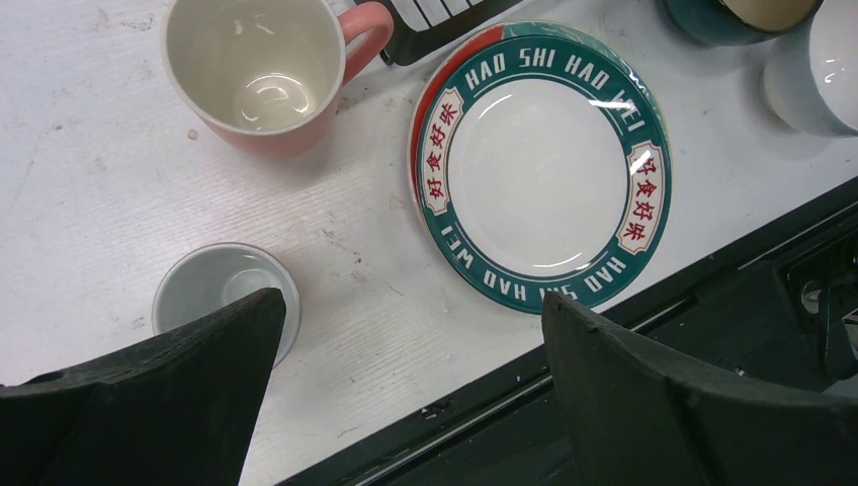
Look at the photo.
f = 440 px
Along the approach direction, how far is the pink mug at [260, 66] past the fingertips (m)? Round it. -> 0.19m.
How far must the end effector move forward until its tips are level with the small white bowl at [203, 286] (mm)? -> 48mm.
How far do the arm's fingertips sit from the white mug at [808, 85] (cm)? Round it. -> 38cm.
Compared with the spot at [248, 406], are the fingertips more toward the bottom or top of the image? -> Top.
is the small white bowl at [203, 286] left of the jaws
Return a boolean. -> True
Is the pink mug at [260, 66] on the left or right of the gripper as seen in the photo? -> Left.
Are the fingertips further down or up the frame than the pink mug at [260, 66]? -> Down.
